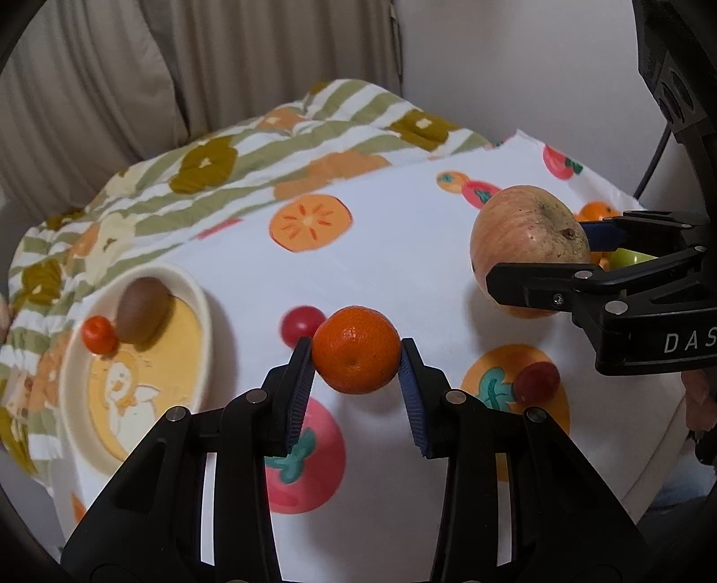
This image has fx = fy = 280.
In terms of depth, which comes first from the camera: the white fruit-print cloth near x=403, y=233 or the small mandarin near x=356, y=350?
Closer: the small mandarin
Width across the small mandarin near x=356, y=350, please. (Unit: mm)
About 36 mm, judging by the image.
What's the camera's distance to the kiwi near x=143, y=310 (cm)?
It's 18 cm away.
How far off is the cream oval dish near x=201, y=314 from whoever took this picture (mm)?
Roughly 170 mm.
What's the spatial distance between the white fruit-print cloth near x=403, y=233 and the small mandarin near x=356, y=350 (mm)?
Close to 169 mm.
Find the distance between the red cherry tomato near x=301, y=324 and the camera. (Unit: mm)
Close to 173 mm.
